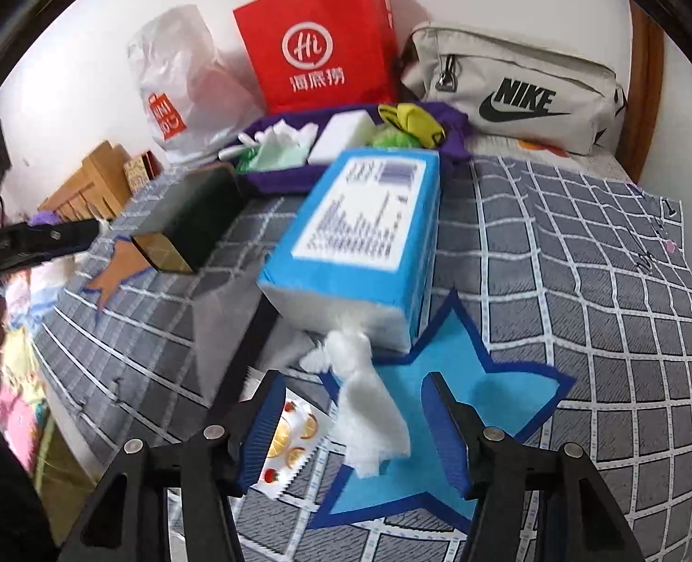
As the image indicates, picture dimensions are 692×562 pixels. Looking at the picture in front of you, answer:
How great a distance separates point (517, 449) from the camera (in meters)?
0.058

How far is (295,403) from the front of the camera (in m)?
0.159

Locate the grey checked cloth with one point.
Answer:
(603,312)

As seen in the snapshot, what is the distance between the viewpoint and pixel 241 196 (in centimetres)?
31.4

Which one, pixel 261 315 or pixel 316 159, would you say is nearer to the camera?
pixel 261 315

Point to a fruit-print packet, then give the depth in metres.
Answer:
(291, 443), 0.146 metres

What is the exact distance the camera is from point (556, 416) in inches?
4.68

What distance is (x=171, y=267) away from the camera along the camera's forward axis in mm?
272

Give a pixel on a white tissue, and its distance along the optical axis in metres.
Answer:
(366, 410), 0.139 metres

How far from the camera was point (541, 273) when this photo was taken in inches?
6.95

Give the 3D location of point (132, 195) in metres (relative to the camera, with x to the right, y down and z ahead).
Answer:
(-0.786, -0.333, 0.808)

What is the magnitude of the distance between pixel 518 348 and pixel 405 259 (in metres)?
0.091

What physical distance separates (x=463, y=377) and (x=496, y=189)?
0.198 metres

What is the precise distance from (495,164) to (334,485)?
0.352m

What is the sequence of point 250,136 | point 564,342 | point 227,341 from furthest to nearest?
point 250,136, point 227,341, point 564,342

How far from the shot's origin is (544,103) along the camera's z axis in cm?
27.5

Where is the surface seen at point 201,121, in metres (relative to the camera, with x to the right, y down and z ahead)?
(-0.260, -0.292, 0.413)

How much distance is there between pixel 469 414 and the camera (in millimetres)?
77

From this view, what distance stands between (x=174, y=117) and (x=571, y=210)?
0.616 m

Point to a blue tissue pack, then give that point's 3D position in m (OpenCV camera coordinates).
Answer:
(361,247), at (0.008, -0.019, 0.161)

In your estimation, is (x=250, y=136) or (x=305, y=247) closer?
(x=305, y=247)
